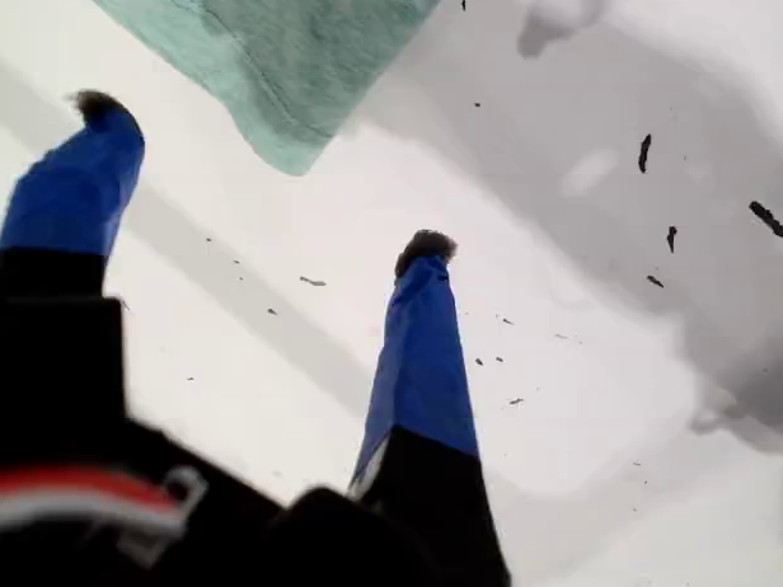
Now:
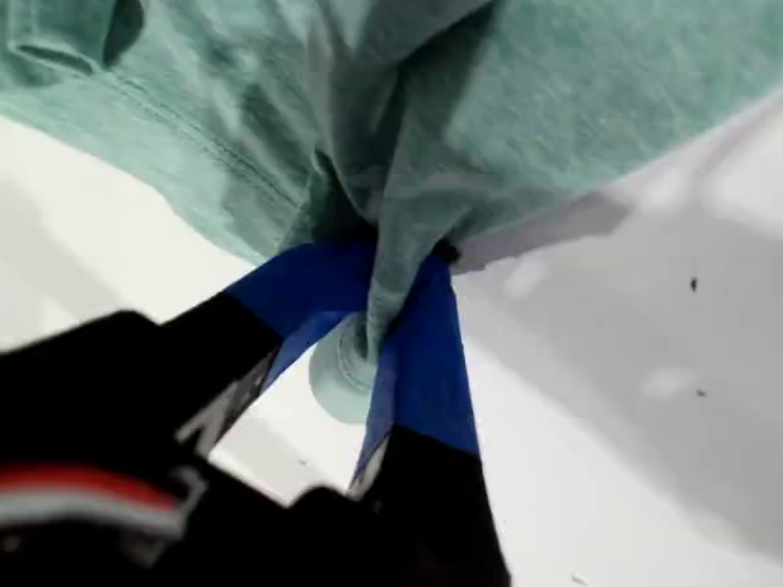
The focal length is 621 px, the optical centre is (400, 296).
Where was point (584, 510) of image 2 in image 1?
[424, 211]
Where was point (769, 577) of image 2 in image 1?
[559, 243]
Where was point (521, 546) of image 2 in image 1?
[387, 268]
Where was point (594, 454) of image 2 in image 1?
[421, 147]
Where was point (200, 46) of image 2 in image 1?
out of view
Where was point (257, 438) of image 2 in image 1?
[168, 217]
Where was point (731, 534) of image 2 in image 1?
[525, 204]
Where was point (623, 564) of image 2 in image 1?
[460, 263]
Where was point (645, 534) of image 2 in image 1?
[469, 223]
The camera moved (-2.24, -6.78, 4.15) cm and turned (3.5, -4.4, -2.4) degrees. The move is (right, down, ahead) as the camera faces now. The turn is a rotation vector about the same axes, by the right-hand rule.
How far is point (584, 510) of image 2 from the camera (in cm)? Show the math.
Same point in image 1: (424, 211)
Lens distortion: small
With the camera's turn undone = (424, 211) rotated by (-3.5, 4.4, 2.4) degrees = (474, 251)
Shift in y = 251 - 510 = -259 px
Pixels from centre = 251 - 296 = -45 px
Depth = (focal length * move down - pixels from centre * move ahead) / shift = (621 * (-6.78) - (-45) * 4.15) / (-259) = (-4210.38 - (-186.75)) / (-259) = -4023.63 / (-259) = 15.5 cm
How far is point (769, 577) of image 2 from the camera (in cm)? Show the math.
Same point in image 1: (559, 243)
Lens distortion: small
With the camera's turn undone = (559, 243) rotated by (-3.5, 4.4, 2.4) degrees = (612, 288)
Shift in y = 288 - 577 = -289 px
Pixels from centre = 288 - 296 = -8 px
Depth = (focal length * move down - pixels from centre * move ahead) / shift = (621 * (-6.78) - (-8) * 4.15) / (-289) = (-4210.38 - (-33.2)) / (-289) = -4177.18 / (-289) = 14.5 cm
